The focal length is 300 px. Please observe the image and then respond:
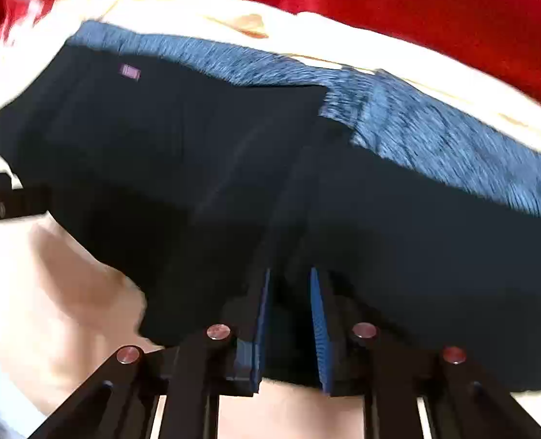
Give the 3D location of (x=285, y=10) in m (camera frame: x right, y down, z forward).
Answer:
(0.012, -0.192, 0.228)

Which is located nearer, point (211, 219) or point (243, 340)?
point (243, 340)

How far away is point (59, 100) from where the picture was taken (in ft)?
0.708

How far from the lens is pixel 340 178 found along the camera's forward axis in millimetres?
142

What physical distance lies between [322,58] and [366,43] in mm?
40

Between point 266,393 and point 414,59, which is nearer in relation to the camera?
point 266,393

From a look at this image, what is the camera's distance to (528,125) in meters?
0.171

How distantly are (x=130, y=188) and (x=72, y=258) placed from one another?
7.4cm

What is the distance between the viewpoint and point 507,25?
131 millimetres

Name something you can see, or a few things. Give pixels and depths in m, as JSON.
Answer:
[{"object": "pants", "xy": [441, 280], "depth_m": 0.121}]

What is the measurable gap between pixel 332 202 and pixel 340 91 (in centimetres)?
7.3

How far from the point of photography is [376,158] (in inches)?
5.54

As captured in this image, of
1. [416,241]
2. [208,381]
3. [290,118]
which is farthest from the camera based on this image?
[290,118]

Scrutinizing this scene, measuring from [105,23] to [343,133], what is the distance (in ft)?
0.908

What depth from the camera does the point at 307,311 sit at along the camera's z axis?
0.435ft

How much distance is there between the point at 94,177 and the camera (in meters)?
0.194

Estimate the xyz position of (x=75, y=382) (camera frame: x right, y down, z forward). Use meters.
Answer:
(-0.156, 0.132, 0.175)

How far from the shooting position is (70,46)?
0.758 feet
